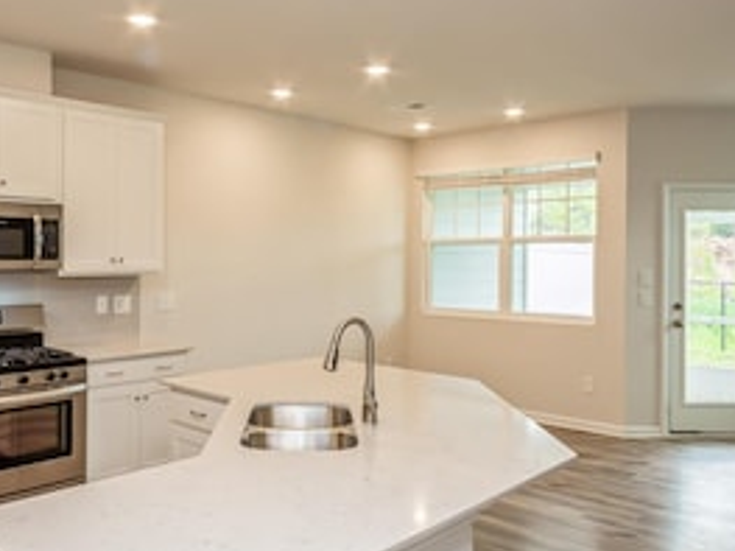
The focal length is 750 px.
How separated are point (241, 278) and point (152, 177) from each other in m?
1.35

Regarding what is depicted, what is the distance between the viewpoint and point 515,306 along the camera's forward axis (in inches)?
272

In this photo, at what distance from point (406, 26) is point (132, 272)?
7.32 ft

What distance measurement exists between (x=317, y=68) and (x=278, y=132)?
148 centimetres

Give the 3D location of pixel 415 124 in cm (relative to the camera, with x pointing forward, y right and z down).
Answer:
(664, 38, -132)

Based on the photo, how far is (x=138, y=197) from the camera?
458 cm

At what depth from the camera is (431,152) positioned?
7341 mm

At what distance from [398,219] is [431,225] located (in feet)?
1.11

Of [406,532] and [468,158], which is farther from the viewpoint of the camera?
[468,158]

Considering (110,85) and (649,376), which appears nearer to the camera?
(110,85)

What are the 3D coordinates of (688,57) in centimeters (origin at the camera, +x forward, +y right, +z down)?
(459, 184, -127)

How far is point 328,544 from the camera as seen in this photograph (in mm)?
1478

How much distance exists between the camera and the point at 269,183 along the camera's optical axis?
5.99 m

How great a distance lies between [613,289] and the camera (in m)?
6.25

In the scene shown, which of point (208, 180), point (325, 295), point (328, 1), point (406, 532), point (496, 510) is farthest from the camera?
point (325, 295)

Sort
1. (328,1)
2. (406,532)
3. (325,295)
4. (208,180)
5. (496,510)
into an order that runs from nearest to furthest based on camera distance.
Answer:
1. (406,532)
2. (328,1)
3. (496,510)
4. (208,180)
5. (325,295)

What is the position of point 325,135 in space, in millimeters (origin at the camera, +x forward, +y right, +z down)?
(6502, -395, -1211)

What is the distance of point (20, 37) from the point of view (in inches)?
152

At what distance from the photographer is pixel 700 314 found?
6.32m

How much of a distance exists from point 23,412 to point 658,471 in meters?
4.02

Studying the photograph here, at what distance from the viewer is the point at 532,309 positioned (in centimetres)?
682

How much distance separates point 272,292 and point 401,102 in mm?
1794

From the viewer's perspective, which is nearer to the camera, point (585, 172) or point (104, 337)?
point (104, 337)
